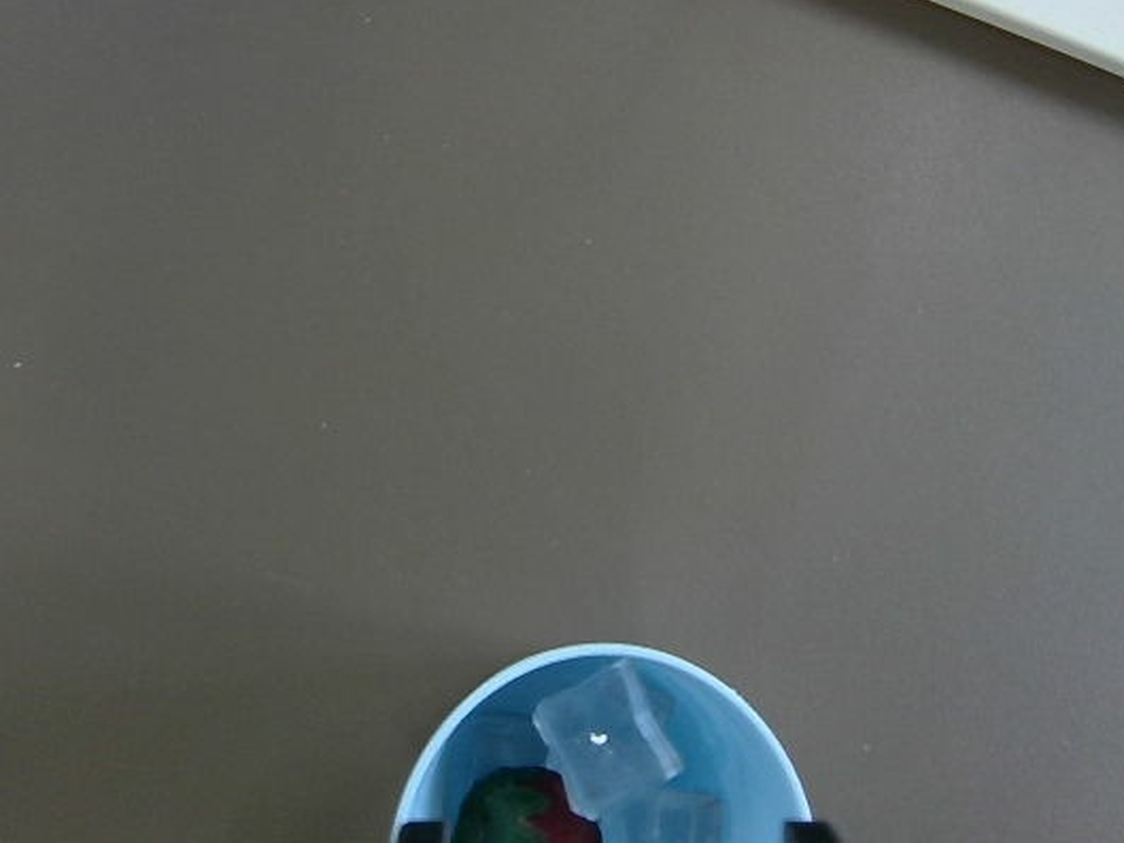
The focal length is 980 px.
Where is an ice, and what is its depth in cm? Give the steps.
Pixel: (615, 752)
Endpoints: (551, 767), (656, 715)
Size in the image = sqrt((656 - 551)^2 + (767 - 715)^2) = 117 px
True size ≈ 2.6 cm
Depth = focal length * true size / size in the image = 980 * 2.6 / 117 = 21.8 cm
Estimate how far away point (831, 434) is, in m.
0.280
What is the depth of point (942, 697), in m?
0.267
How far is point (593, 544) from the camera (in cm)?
26.9
